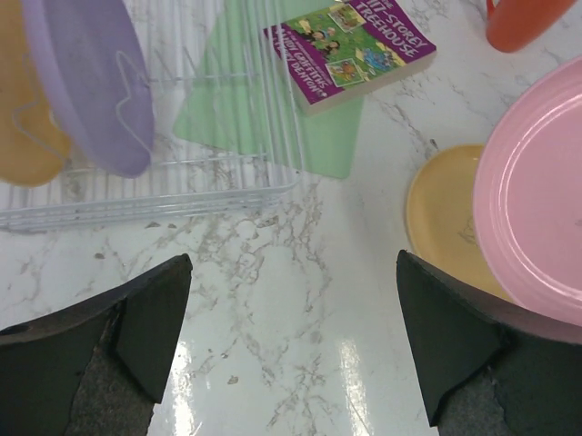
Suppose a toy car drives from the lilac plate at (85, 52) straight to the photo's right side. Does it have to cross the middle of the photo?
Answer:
yes
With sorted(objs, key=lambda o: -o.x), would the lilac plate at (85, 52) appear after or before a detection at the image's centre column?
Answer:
after
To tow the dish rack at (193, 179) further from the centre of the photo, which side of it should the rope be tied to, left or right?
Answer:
left
